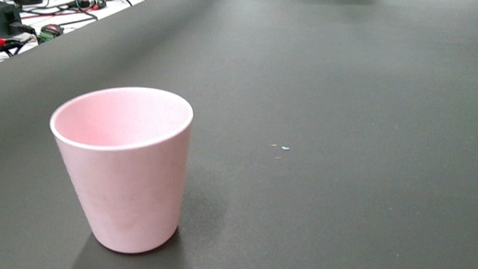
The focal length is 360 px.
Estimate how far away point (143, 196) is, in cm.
18.9
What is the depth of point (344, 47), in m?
0.60
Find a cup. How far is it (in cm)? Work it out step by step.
Pixel: (123, 138)
Opposite edges: (109, 89), (168, 239)
Size in pixels = sqrt((168 - 109)^2 + (239 - 89)^2) = 161 px
Physical size ≈ 10.0 cm
Distance = focal length * physical size / size in pixels = 360 * 10.0 / 161 = 22.4 cm
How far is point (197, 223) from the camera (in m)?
0.24
